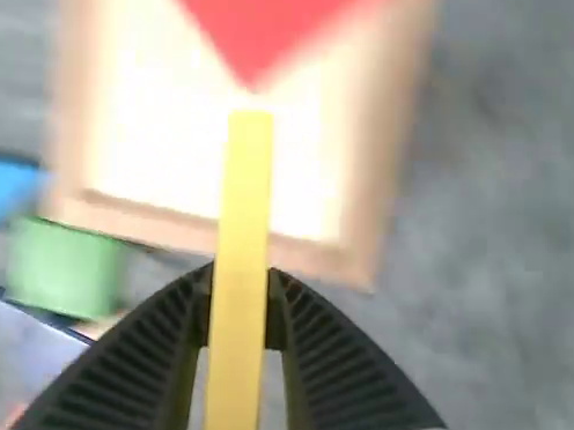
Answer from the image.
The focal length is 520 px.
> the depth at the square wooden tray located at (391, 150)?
0.198 m
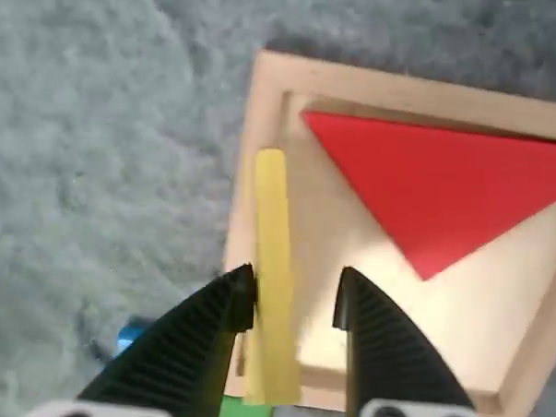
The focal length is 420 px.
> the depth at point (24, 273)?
0.158 m
